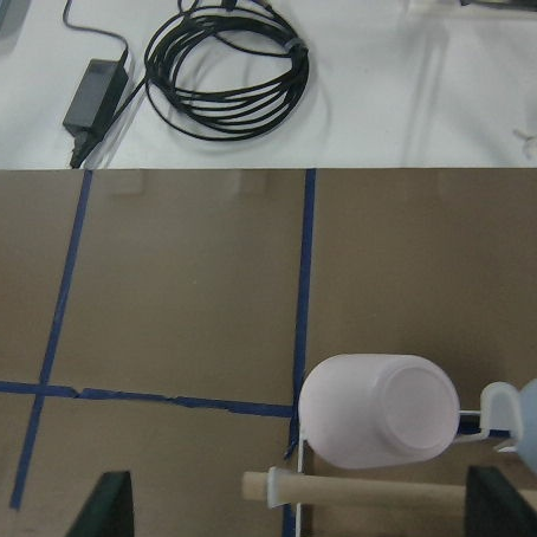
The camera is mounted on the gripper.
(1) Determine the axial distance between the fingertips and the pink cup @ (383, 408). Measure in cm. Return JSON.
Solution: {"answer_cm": 13.6}
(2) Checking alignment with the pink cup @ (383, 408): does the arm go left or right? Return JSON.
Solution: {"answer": "right"}
